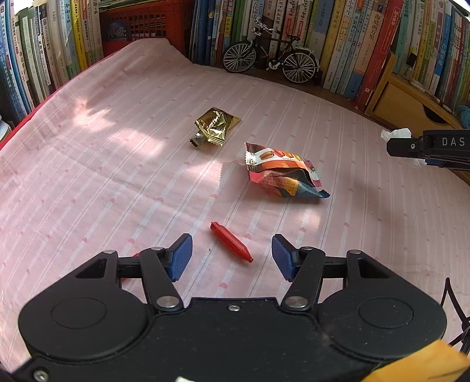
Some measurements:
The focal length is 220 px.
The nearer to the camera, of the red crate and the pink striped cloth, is the pink striped cloth.
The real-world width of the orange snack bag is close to 0.042 meters.
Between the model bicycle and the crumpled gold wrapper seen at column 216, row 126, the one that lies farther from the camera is the model bicycle.
